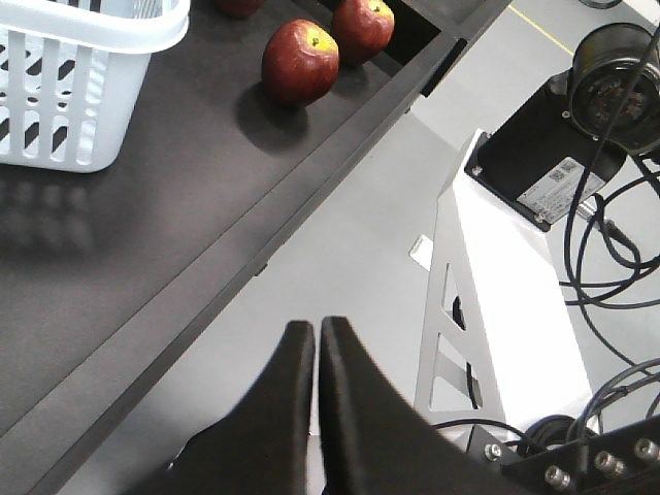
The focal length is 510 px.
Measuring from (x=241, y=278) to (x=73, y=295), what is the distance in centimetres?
10.7

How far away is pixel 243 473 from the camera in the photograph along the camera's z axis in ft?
0.20

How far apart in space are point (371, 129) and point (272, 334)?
0.92 m

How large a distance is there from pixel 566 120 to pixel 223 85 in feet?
1.06

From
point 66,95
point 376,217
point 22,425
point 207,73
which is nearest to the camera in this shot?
point 22,425

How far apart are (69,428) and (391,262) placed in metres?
1.36

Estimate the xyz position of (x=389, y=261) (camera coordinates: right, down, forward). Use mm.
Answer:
(197, 100, 1553)

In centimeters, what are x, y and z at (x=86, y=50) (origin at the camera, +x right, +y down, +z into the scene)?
(-12.8, -9.6, 27.3)

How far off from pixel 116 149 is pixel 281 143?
0.18m

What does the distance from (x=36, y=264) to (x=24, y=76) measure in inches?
4.63

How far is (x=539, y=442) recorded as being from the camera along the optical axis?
1.109ft

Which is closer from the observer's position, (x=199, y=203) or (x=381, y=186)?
(x=199, y=203)

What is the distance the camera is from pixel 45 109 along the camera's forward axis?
0.31 metres

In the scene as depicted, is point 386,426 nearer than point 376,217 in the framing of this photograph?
Yes

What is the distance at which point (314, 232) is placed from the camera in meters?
1.50

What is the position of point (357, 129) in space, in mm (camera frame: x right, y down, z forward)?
(29, -88, 449)

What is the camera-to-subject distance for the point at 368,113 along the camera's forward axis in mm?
466

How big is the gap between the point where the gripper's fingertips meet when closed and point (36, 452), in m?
0.17

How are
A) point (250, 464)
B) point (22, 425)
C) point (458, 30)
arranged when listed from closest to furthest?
point (250, 464) < point (22, 425) < point (458, 30)

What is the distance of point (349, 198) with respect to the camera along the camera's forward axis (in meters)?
1.65

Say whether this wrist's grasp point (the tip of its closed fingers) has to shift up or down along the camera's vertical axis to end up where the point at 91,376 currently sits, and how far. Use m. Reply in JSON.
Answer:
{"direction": "down", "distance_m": 0.040}

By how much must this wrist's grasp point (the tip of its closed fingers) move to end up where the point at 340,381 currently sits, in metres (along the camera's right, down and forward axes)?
(0.003, -0.004, -0.032)

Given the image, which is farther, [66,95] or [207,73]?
[207,73]

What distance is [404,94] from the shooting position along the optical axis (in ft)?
1.67

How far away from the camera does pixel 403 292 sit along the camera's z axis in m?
1.50

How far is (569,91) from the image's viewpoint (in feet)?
1.26

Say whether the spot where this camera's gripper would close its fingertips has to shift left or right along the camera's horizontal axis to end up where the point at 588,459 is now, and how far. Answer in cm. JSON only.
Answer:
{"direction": "right", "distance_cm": 13.2}
